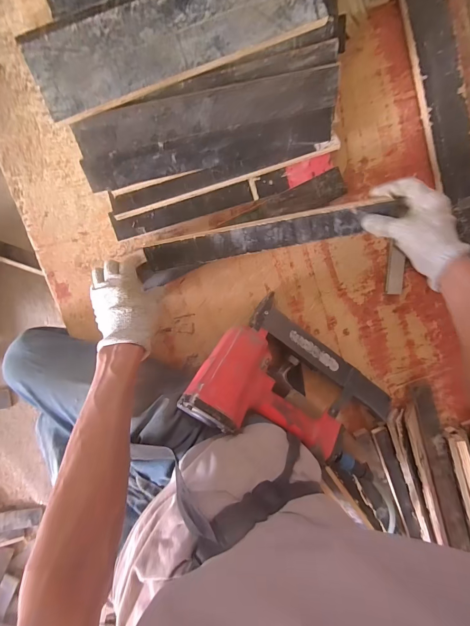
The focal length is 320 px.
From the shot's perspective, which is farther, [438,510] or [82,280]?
[438,510]

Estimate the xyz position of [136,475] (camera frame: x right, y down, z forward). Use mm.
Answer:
(-149, 245, 478)

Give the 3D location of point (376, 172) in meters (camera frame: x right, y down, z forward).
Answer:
(0.238, -0.238, 0.536)

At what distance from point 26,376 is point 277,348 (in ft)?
1.344

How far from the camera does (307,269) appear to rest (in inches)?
22.07

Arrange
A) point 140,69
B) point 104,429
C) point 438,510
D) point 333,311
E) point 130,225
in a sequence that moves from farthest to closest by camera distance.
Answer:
point 438,510
point 333,311
point 130,225
point 140,69
point 104,429

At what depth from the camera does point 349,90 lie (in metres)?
0.520

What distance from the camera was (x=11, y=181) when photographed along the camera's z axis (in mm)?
506

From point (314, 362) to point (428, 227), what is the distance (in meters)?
0.261

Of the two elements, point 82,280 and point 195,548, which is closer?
point 195,548

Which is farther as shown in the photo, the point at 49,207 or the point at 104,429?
the point at 49,207

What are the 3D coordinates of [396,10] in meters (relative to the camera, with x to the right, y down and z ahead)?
(0.253, -0.477, 0.500)

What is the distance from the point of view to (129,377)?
415mm

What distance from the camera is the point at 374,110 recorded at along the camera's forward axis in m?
0.525

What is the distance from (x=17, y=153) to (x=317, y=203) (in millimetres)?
483

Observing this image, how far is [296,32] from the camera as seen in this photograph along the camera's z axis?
404mm

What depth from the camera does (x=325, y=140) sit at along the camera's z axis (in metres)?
0.493

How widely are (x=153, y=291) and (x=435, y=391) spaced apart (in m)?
0.569

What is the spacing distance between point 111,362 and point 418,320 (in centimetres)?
53.9

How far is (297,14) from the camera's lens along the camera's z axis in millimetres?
401

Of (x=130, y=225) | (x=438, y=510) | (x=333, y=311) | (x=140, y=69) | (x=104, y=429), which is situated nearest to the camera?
(x=104, y=429)

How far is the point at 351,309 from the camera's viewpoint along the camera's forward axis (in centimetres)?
57.6

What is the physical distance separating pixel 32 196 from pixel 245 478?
53.9 centimetres
